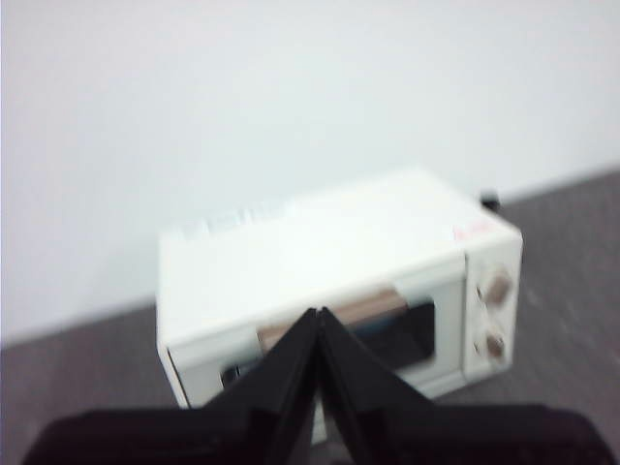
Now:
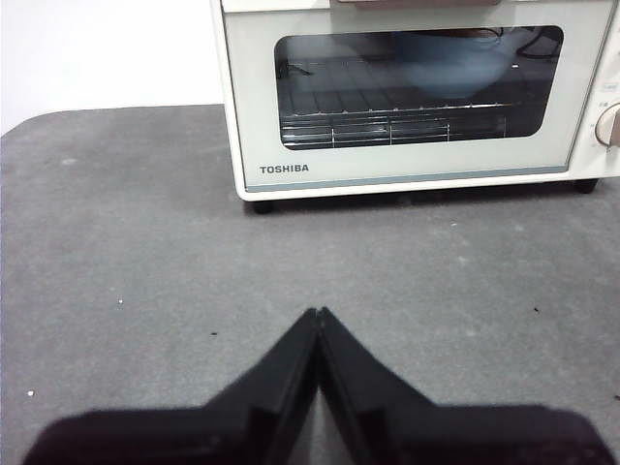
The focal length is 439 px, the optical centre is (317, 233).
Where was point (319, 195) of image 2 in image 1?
hidden
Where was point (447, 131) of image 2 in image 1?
hidden
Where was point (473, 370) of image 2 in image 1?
out of view
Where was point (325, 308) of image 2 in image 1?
on the gripper
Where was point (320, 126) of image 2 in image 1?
hidden
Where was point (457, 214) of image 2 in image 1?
hidden
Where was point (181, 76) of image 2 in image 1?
[125, 288]
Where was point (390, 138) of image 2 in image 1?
hidden
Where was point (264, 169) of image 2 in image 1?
hidden
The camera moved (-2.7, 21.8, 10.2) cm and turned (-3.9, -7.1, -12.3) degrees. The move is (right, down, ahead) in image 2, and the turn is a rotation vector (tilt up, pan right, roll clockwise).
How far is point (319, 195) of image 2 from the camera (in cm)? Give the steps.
Same point in image 1: hidden, so can't triangulate
Depth: about 38.2 cm
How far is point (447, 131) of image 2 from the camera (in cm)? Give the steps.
Same point in image 1: hidden, so can't triangulate
Depth: about 36.1 cm
